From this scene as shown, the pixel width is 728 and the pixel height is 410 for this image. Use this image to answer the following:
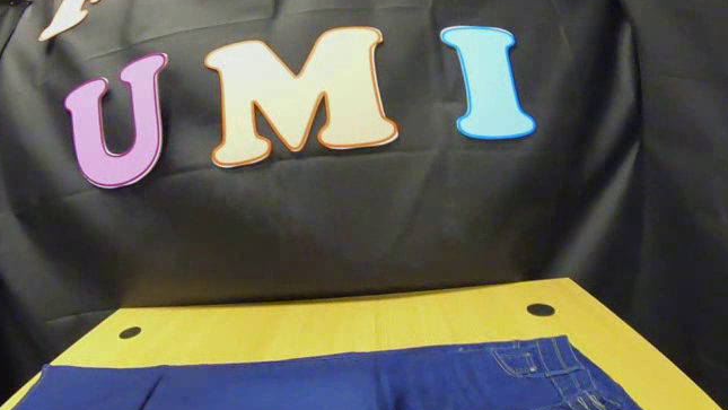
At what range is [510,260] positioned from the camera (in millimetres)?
675

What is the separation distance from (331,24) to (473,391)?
712 mm

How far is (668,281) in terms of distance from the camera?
571mm

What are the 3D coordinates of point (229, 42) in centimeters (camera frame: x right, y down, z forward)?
(-25.2, -37.1, 60.2)

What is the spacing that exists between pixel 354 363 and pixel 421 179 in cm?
37.6

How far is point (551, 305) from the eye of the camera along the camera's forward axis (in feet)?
1.831

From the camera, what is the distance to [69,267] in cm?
62.1

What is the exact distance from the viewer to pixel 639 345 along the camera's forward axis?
1.264 ft

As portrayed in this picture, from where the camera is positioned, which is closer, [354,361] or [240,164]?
[354,361]

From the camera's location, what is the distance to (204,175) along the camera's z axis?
624 millimetres

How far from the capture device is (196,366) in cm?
43.4

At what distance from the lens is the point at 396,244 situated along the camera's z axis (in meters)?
0.658

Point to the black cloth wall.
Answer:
[326, 235]

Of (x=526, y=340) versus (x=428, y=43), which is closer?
(x=526, y=340)

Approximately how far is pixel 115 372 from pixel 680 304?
1.091m

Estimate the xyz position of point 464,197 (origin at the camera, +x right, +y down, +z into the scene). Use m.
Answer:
(0.184, -0.021, 0.652)

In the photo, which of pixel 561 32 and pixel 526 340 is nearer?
pixel 526 340

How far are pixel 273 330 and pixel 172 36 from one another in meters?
0.690
